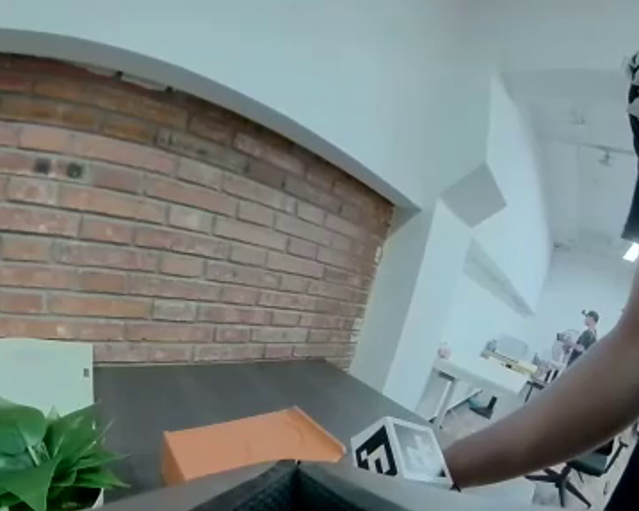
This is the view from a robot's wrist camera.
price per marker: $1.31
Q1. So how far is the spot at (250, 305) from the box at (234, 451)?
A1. 53.4 centimetres

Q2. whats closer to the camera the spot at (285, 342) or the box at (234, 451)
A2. the box at (234, 451)

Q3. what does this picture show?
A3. an arm reaches toward a white cube with a black pattern beside an orange box, on a dark surface in front of a brick wall.

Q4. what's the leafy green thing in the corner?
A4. a plant

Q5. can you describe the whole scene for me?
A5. a dark surface in front of a red brick wall holds a green plant, an orange box and a white cube with black markings, and someone's arm reaches in from the right. behind that is a bright white room with desks, office chairs and a person in a cap in the distance.

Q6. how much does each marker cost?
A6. each marker costs $1.31.

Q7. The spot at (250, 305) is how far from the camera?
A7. 80.6 centimetres

